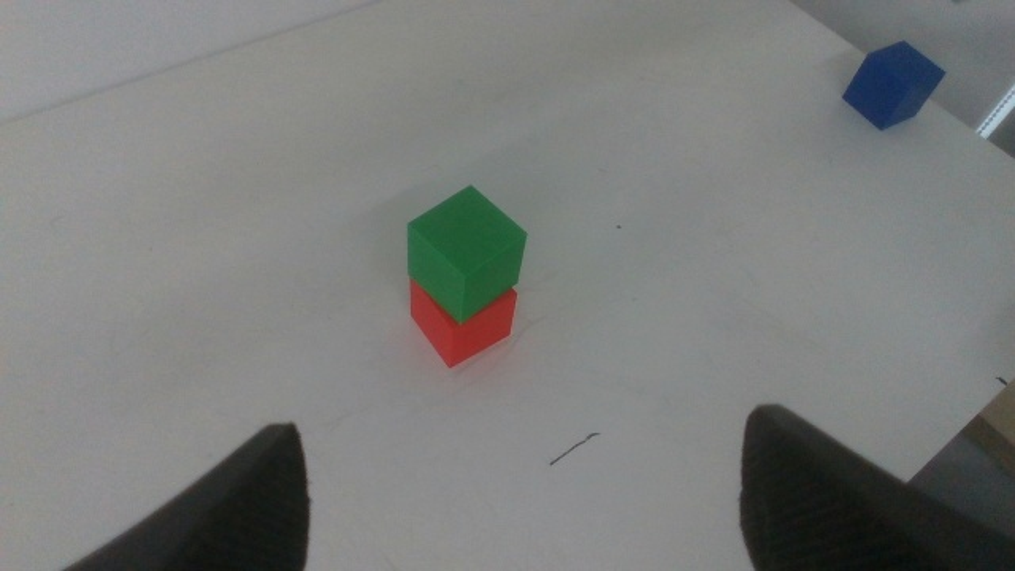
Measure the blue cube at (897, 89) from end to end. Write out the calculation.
Actual span: about 6.7 cm
Opposite edges: (862, 63), (921, 107)
Span in the image = sqrt((921 - 862)^2 + (107 - 63)^2) = 74 px
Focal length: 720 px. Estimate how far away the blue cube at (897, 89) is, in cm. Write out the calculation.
Depth = focal length * actual span / span in the image = 720 * 6.7 / 74 = 65.2 cm
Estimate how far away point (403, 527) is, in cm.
42.4
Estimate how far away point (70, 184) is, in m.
0.562
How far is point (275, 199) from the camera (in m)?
0.569
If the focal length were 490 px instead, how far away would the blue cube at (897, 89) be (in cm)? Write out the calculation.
Depth = focal length * actual span / span in the image = 490 * 6.7 / 74 = 44.4 cm
